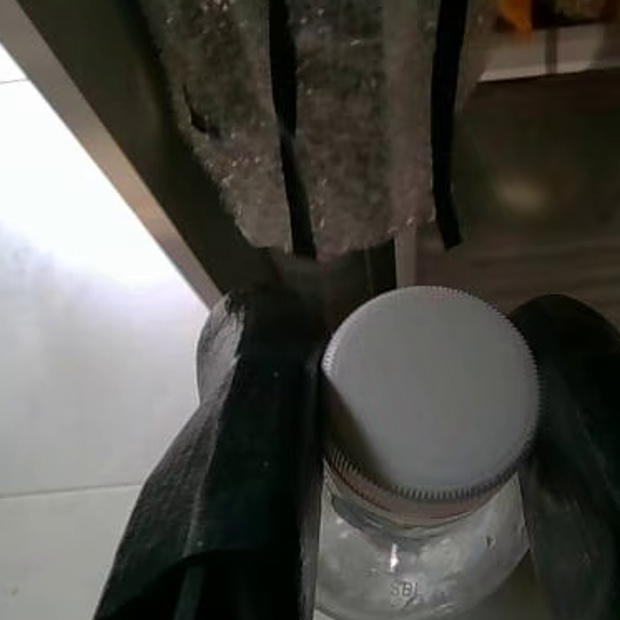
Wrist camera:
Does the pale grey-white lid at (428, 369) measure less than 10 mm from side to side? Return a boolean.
False
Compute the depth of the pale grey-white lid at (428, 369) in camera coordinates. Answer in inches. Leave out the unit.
3.1
